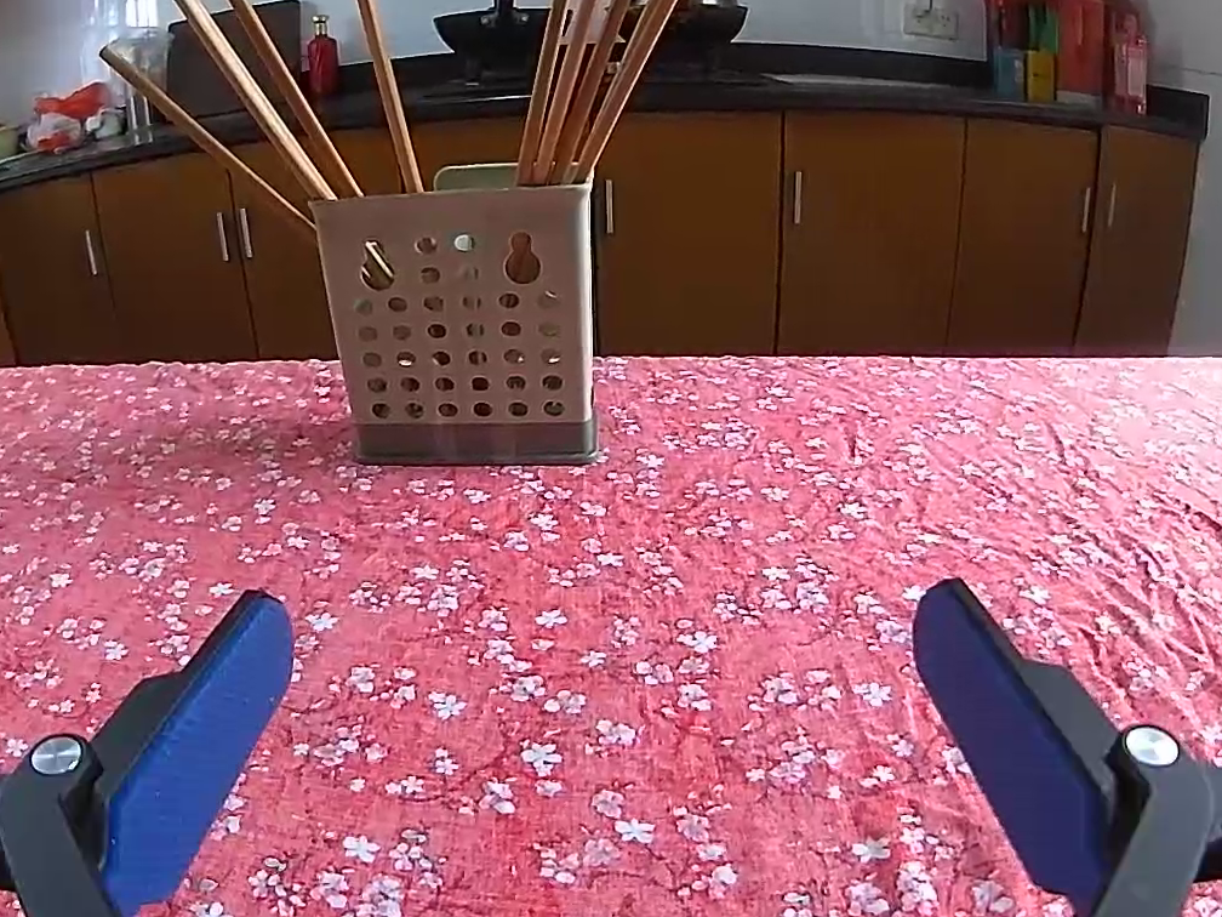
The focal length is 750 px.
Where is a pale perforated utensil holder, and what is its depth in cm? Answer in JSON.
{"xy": [461, 298], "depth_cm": 34.8}
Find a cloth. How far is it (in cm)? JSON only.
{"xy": [609, 835], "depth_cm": 18.8}
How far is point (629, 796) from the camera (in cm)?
20.1
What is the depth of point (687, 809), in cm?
19.6
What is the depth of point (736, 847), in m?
0.182
